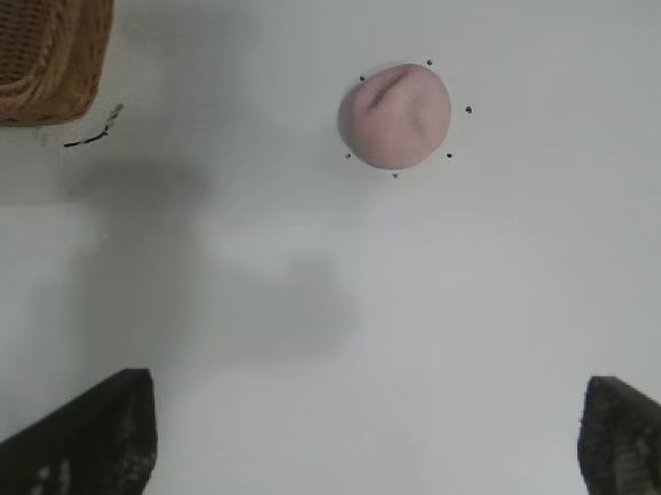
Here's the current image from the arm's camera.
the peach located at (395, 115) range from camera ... 36 cm
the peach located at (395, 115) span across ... 8 cm
